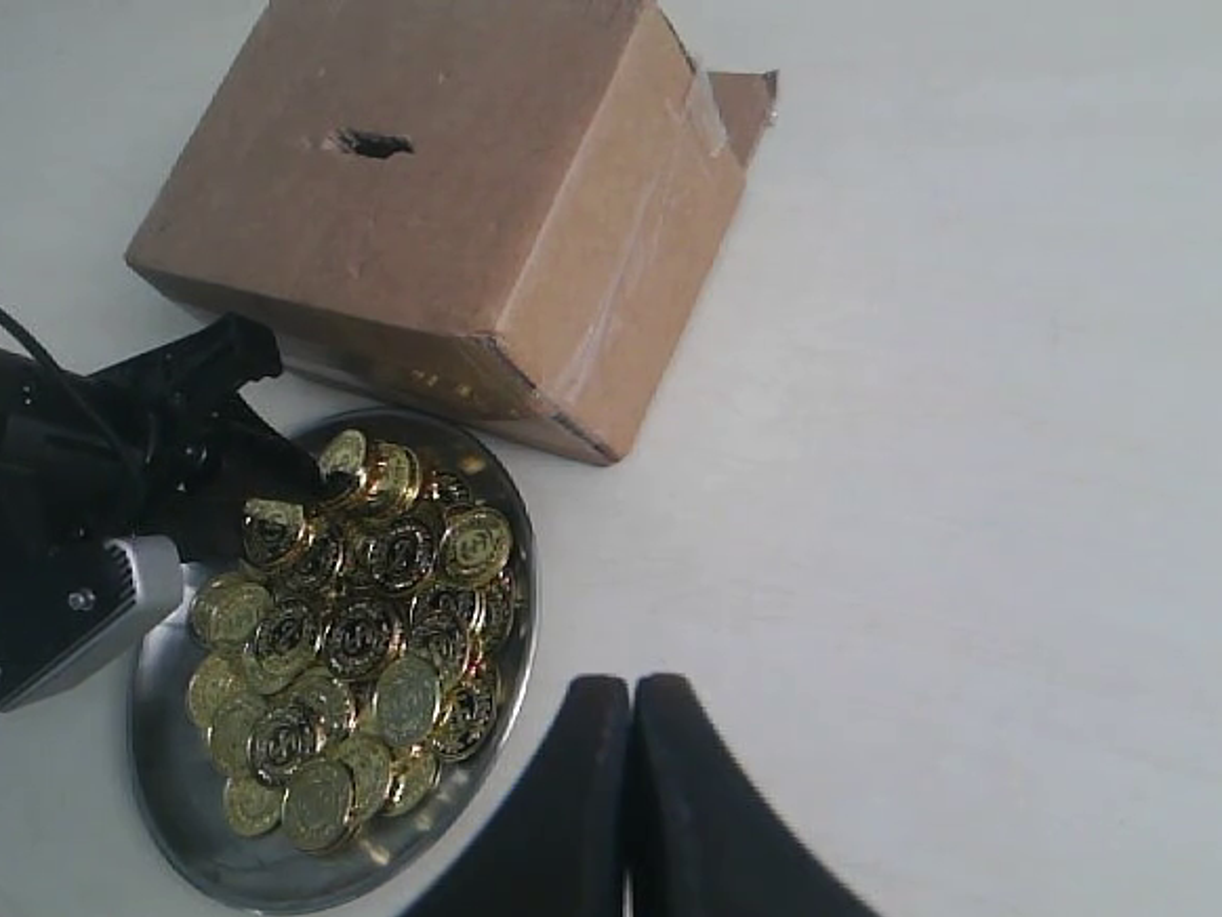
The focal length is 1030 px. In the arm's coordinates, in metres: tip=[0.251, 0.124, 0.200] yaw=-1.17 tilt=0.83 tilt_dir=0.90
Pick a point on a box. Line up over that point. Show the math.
Box: at (467, 200)
Where the gripper would land: (964, 811)
Gap right in the picture ≈ -0.128 m
Gap up in the picture ≈ 0.193 m
Picture right, in the arm's axes = (cos(yaw), sin(yaw)) = (cos(-1.17), sin(-1.17)) = (0.390, -0.921)
Picture up, in the arm's axes = (-sin(yaw), cos(yaw)) = (0.921, 0.390)
Move = gap right * picture right + gap up * picture up = -0.128 * (0.390, -0.921) + 0.193 * (0.921, 0.390) = (0.128, 0.193) m
New position = tip + move = (0.251, 0.124) + (0.128, 0.193) = (0.379, 0.317) m
Distance to move = sqrt(0.128^2 + 0.193^2) = 0.232 m
Already lined up (within 0.02 m)? 0.232 >= 0.02, so no
